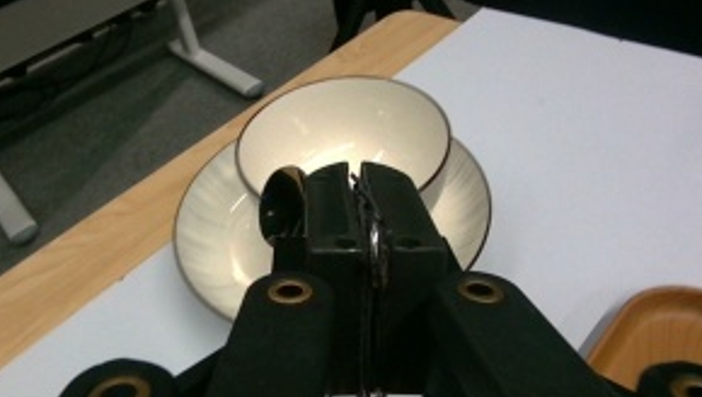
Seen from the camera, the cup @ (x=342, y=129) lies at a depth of 31.9 centimeters.
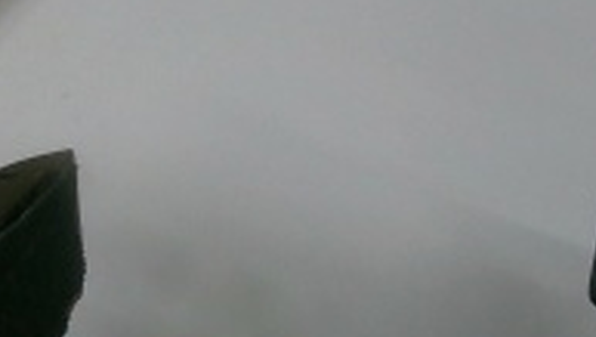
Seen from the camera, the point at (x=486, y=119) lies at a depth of 16.0 centimeters.
